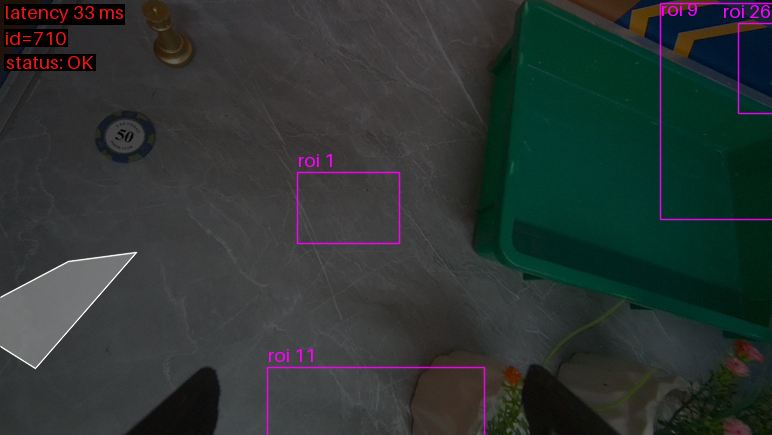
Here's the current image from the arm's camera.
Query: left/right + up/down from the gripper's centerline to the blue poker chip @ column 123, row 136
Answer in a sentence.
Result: Translate 0.195 m left and 0.023 m up.
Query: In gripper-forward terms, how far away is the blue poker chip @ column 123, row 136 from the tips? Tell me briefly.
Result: About 0.180 m, forward only.
